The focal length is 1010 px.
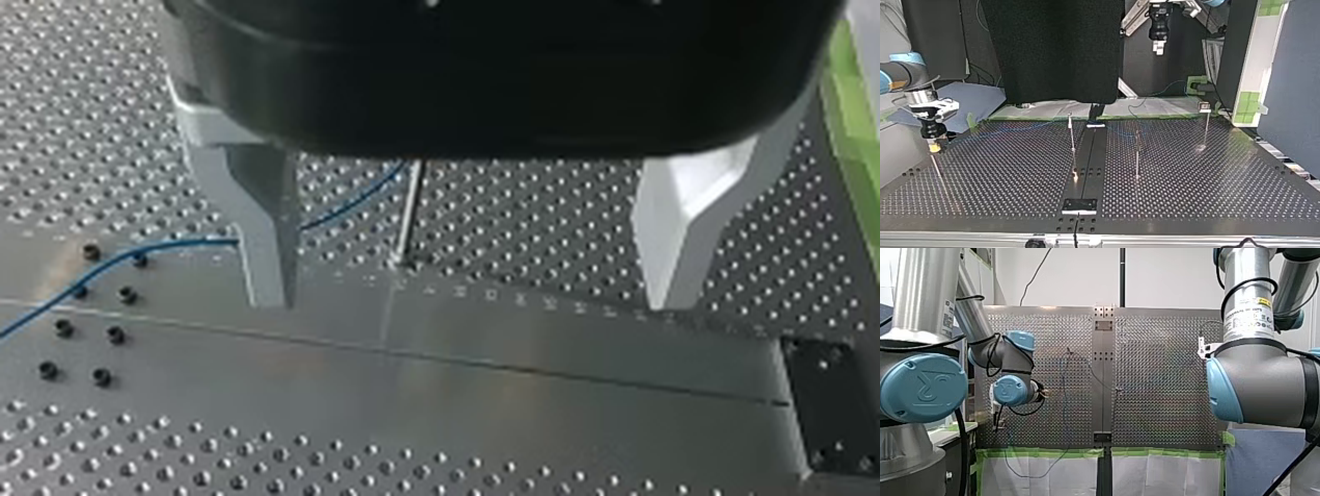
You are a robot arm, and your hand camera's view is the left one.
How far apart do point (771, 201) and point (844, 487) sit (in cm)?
23.7

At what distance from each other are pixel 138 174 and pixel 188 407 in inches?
7.49

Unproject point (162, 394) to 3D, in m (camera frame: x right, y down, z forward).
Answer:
(-0.160, 0.084, 0.577)

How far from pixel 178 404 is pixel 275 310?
88 millimetres

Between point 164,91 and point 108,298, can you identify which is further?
point 164,91

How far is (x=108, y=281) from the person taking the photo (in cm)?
62.3

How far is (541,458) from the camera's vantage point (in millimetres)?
591

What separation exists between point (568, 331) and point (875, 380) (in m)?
0.200

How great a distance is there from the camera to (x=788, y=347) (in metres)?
0.669

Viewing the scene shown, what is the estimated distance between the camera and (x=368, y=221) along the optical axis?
691mm

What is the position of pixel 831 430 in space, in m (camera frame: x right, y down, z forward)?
(0.238, 0.111, 0.631)

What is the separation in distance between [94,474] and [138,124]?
0.911 feet

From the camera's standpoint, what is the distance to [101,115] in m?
0.718

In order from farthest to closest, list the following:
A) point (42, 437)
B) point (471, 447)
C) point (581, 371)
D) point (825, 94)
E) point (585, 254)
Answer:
point (825, 94) → point (585, 254) → point (581, 371) → point (471, 447) → point (42, 437)

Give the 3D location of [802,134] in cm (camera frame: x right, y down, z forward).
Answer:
(28.9, -9.1, 82.6)

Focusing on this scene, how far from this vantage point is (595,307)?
0.672m

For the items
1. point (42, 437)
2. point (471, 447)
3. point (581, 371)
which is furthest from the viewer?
point (581, 371)

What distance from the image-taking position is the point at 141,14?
0.798 meters

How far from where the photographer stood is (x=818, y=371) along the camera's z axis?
25.99 inches

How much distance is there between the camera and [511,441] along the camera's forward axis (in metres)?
0.596

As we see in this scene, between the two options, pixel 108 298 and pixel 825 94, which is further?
pixel 825 94

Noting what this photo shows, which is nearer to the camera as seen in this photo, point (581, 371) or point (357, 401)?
point (357, 401)

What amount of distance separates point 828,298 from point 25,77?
1.942 ft
